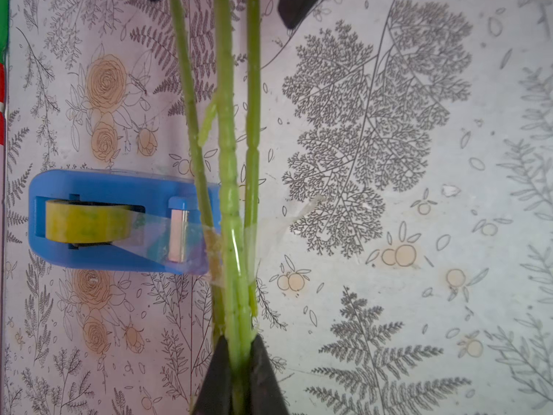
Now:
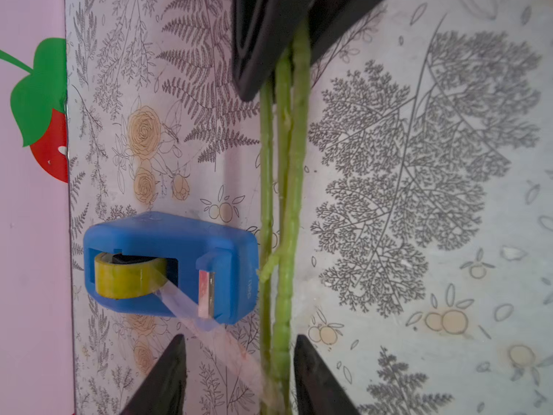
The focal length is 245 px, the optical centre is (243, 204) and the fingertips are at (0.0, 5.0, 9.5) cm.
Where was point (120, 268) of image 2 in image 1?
[78, 208]
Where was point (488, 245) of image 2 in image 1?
[432, 184]
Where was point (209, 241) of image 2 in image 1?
[179, 189]
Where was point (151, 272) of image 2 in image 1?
[110, 218]
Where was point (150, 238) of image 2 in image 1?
[112, 182]
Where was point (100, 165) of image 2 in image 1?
[50, 119]
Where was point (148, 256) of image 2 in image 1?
[109, 203]
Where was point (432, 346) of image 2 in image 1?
[387, 279]
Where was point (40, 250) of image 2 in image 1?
out of view
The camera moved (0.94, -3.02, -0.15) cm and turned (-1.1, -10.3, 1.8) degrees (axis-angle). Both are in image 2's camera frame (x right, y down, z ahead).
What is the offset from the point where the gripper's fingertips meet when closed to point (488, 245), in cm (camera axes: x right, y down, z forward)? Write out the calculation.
In image 1: (432, 184)
Lens distortion: small
With the camera's turn undone = (432, 184) rotated by (1.1, 10.3, -1.8) degrees = (514, 167)
Shift in y = 167 - 245 = -78 px
Pixels from centre = 167 - 204 = -37 px
Depth = (focal length × move down - pixels from centre × move ahead) / shift = (245 × (-3.02) - (-37) × (-0.15)) / (-78) = (-739.9 - 5.55) / (-78) = -745.45 / (-78) = 9.6 cm
Right of the camera = (x - centre x) × depth / focal length = (488 - 243) × 9.6 / 245 = 9.6 cm
Down from the camera = (y - centre y) × depth / focal length = (245 - 204) × 9.6 / 245 = 1.6 cm
From the fingertips = (right, down, depth) - fingertips = (9.6, 1.6, 9.6) - (0.0, 5.0, 9.5) = (9.6, -3.4, 0.1) cm
Between the fingers? no
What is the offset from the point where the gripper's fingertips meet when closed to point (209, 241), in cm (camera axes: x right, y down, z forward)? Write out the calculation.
In image 1: (179, 189)
Lens distortion: small
With the camera's turn undone = (179, 189) rotated by (1.1, 10.3, -1.8) degrees = (224, 186)
Shift in y = 186 - 241 = -55 px
Pixels from centre = 186 - 204 = -18 px
Depth = (focal length × move down - pixels from centre × move ahead) / shift = (245 × (-3.02) - (-18) × (-0.15)) / (-55) = (-739.9 - 2.7) / (-55) = -742.6 / (-55) = 13.5 cm
Right of the camera = (x - centre x) × depth / focal length = (209 - 243) × 13.5 / 245 = -1.9 cm
Down from the camera = (y - centre y) × depth / focal length = (241 - 204) × 13.5 / 245 = 2.0 cm
From the fingertips = (right, down, depth) - fingertips = (-1.9, 2.0, 13.5) - (0.0, 5.0, 9.5) = (-1.9, -3.0, 4.0) cm
Between the fingers? no
